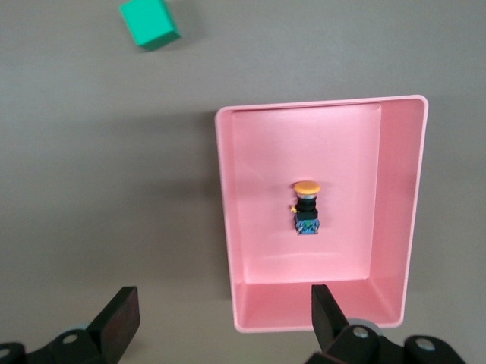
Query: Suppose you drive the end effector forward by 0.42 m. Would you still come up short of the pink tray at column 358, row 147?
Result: No.
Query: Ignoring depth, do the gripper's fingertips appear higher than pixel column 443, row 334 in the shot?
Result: Yes.
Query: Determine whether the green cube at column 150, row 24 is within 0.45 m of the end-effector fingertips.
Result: Yes.
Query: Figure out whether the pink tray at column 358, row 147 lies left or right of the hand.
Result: Right.
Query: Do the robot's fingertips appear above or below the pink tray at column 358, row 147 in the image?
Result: Below.
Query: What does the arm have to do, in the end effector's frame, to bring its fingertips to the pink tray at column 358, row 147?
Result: Right: 0.186 m, up: 0.081 m and forward: 0.290 m.
